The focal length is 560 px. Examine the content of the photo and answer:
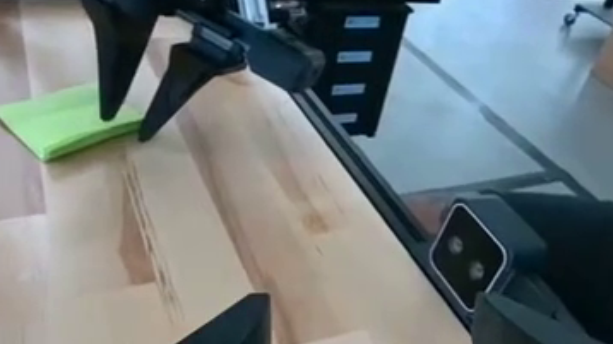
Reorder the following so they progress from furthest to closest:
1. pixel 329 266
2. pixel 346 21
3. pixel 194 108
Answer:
pixel 346 21 → pixel 194 108 → pixel 329 266

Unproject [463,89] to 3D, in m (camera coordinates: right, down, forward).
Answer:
(0.750, -0.387, 2.657)

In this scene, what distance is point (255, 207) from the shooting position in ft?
1.098

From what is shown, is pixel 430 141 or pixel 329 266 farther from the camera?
pixel 430 141

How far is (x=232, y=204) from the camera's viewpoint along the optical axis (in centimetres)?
33.4

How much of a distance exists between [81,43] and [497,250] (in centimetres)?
38.2

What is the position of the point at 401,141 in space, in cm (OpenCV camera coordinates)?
(37.5, -11.7, 217.7)

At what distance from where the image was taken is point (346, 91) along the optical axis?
0.728 metres

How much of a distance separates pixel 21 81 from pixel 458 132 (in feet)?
6.786

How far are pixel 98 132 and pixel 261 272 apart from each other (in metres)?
0.152

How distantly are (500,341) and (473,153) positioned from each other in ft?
7.204

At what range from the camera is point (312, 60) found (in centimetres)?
33.4

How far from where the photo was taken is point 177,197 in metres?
0.333

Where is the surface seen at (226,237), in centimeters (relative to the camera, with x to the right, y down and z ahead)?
(-4.4, 3.7, 31.1)

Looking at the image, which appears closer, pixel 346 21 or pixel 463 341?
pixel 463 341

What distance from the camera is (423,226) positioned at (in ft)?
1.125

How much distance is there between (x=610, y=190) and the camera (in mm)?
2125

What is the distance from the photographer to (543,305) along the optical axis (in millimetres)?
251

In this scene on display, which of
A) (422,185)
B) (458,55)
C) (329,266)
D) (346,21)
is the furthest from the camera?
(458,55)

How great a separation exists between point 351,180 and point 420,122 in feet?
6.578

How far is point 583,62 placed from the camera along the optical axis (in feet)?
10.521

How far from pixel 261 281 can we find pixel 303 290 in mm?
23

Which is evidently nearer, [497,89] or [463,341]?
[463,341]
